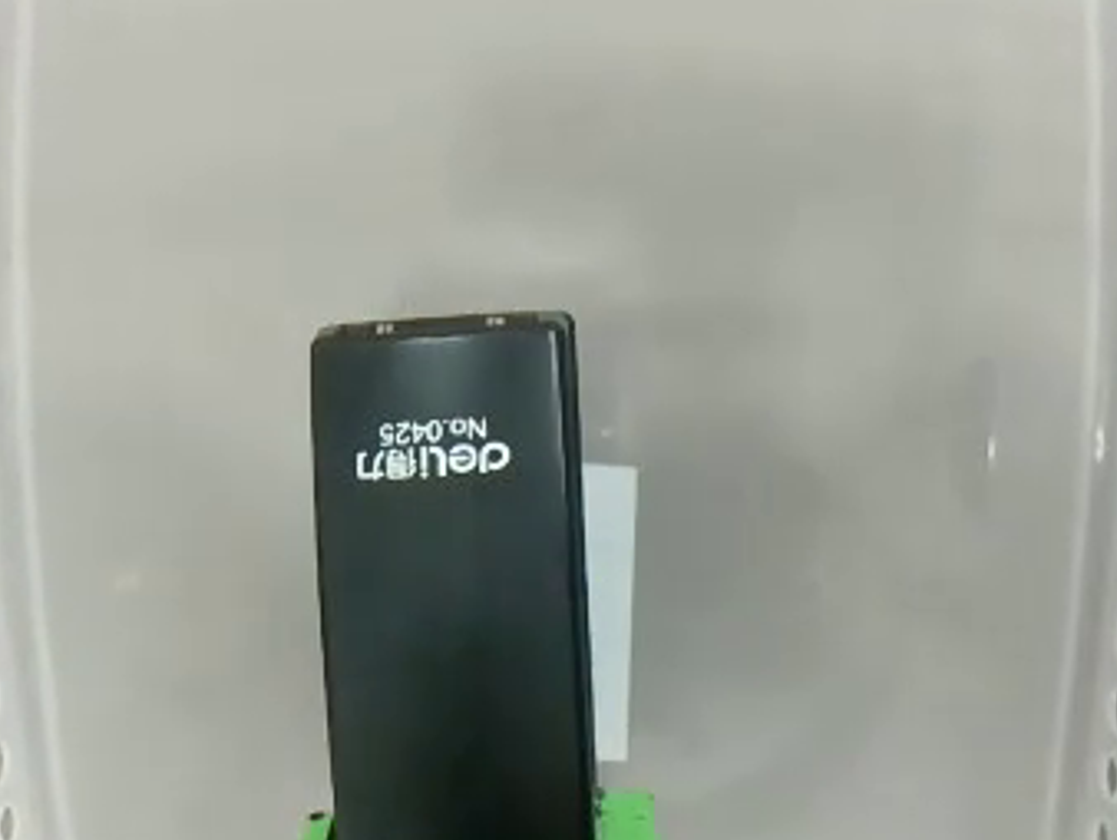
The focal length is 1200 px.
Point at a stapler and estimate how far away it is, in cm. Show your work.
Position in the image: (457, 765)
Edges: (332, 809), (593, 795)
Size in the image = √((593 - 332)² + (809 - 795)²) = 261 px
Real size ≈ 2.8 cm
Depth = focal length · real size / size in the image = 1200 · 2.8 / 261 = 12.9 cm
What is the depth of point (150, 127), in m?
0.176
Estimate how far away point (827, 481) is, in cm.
18.9
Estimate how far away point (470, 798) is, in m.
0.125
